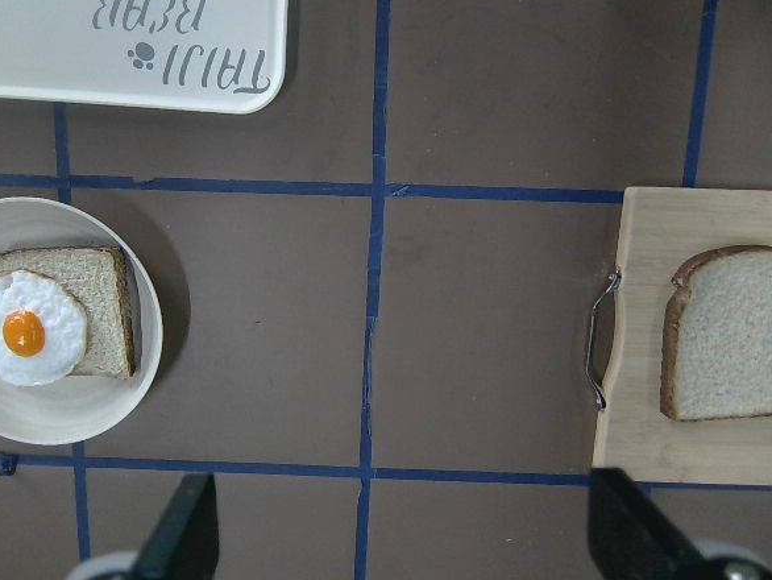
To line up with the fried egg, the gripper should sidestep left.
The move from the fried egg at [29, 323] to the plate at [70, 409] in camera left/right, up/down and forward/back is 14mm to the right, 74mm down and 37mm forward.
